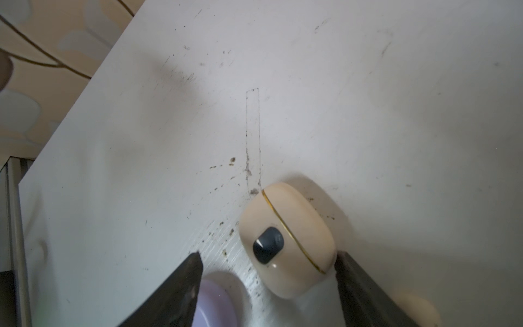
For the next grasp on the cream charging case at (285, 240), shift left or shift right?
Right
